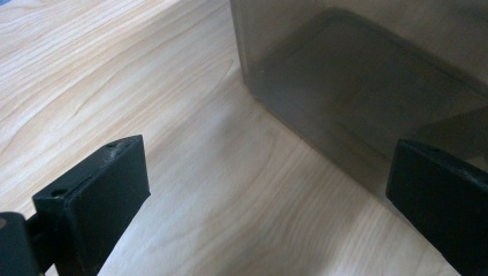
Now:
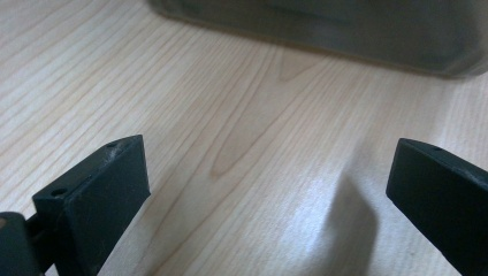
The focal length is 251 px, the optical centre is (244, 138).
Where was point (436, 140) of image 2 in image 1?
out of view
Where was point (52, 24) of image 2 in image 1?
out of view
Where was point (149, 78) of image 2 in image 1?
out of view
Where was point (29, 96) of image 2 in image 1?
out of view
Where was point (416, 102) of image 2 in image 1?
out of view
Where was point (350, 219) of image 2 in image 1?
out of view
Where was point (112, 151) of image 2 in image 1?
on the gripper
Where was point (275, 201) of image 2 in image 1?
out of view
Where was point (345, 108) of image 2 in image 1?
out of view
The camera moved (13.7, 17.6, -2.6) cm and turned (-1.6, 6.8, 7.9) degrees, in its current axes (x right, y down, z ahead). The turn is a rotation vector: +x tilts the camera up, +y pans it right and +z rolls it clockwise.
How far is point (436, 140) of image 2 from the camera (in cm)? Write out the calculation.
Match in image 1: out of view, so can't triangulate
Depth by eye: about 11.7 cm
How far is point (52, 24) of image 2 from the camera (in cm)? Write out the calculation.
Match in image 1: out of view, so can't triangulate
Depth by eye: about 13.4 cm
